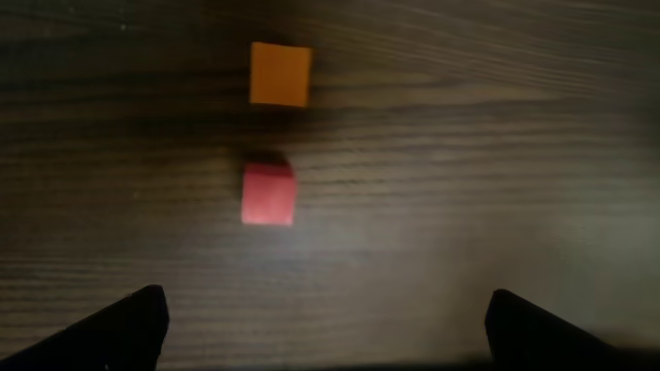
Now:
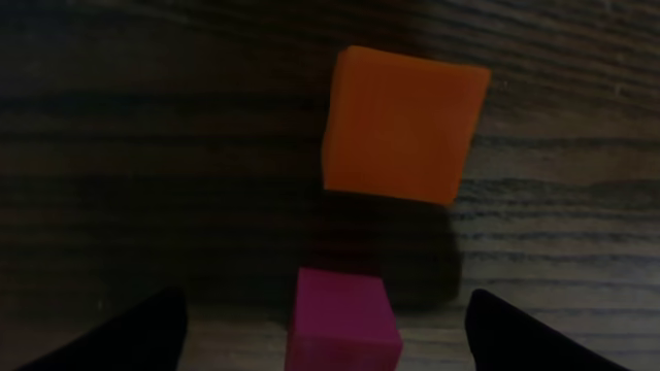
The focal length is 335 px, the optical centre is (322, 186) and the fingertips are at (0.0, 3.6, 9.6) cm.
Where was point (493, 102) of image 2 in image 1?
[331, 67]
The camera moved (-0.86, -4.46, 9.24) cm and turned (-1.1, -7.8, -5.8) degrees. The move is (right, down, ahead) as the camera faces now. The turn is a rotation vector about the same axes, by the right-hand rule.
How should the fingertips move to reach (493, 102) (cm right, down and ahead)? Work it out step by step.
Same point in image 1: (331, 67)
Lens distortion: small
Without the rotation = (331, 67) rotated by (1.1, 7.8, 5.8) degrees = (390, 62)
Shift in x = 390 - 493 = -103 px
Pixels from centre = 390 - 322 = 68 px
Depth = (focal length * move right - pixels from centre * move ahead) / shift = (335 * (-0.86) - 68 * 9.24) / (-103) = (-288.1 - 628.32) / (-103) = -916.42 / (-103) = 8.9 cm
Right of the camera = (x - centre x) * depth / focal length = (493 - 322) * 8.9 / 335 = 4.5 cm
Down from the camera = (y - centre y) * depth / focal length = (102 - 186) * 8.9 / 335 = -2.2 cm
From the fingertips = (right, down, depth) - fingertips = (4.5, -2.2, 8.9) - (0.0, 3.6, 9.6) = (4.5, -5.8, -0.7) cm
Is that point where the fingertips would close? no
